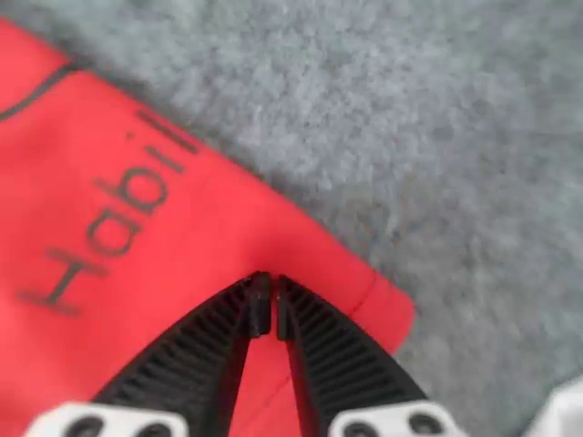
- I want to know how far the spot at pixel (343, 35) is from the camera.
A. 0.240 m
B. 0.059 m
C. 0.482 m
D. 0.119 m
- D
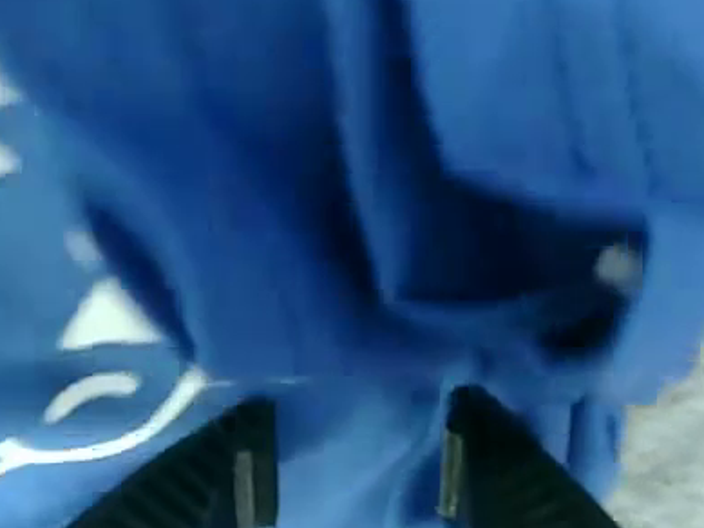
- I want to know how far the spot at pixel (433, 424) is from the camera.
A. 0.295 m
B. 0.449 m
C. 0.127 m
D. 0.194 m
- C
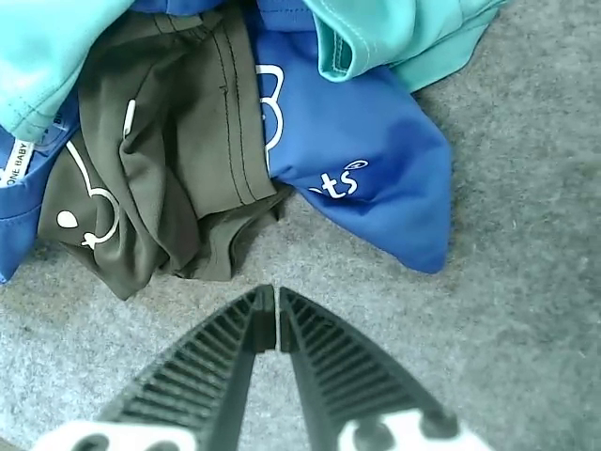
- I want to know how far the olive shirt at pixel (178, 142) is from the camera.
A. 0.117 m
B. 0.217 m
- B
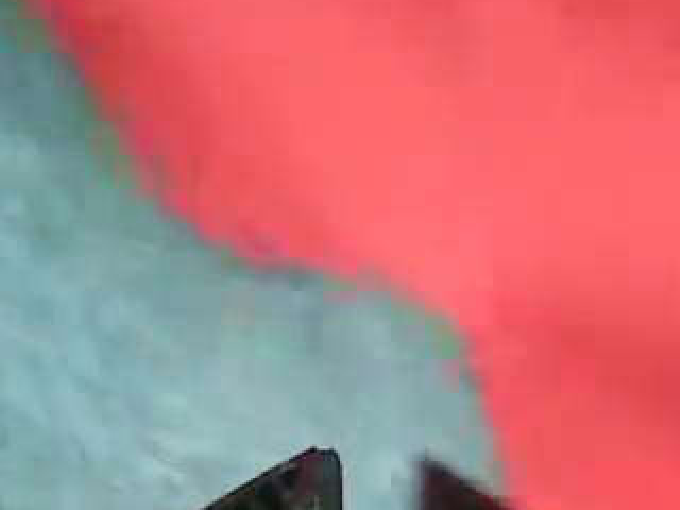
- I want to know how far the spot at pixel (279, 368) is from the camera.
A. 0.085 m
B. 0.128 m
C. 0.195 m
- C
